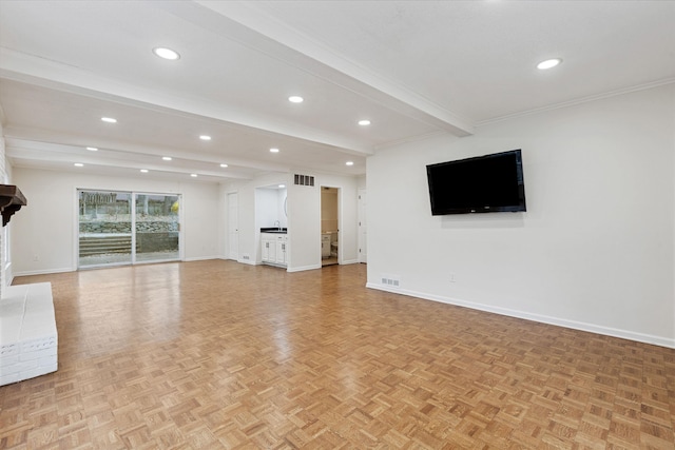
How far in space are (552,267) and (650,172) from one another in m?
1.25

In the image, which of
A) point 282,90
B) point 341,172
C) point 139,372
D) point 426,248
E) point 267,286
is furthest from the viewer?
point 341,172

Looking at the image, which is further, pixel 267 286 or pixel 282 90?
pixel 267 286

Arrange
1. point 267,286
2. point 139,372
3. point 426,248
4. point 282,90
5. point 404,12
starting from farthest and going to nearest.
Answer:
1. point 267,286
2. point 426,248
3. point 282,90
4. point 139,372
5. point 404,12

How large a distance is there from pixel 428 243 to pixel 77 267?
8.31 meters

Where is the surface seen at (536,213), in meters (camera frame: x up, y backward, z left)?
(0.13, -3.71, -2.29)

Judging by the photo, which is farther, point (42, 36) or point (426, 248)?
point (426, 248)

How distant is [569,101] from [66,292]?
763cm

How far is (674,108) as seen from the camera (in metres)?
2.91

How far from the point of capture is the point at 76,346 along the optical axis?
3.08 metres

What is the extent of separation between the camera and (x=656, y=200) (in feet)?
9.89

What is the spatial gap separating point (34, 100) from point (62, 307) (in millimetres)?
2816

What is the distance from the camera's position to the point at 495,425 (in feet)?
6.17

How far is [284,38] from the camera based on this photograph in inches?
80.4

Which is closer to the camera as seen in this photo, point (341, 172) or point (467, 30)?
point (467, 30)

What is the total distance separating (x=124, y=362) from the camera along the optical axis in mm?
2738

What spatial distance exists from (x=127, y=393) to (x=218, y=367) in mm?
631

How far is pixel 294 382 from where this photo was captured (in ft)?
7.82

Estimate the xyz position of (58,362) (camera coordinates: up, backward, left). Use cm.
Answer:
(-116, -273, 237)

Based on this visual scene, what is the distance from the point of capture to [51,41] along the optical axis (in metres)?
2.21

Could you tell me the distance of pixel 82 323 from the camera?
378 centimetres

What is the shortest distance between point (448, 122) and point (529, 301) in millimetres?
2305

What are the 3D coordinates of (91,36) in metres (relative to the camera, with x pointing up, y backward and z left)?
(1.25, -2.14, 1.64)
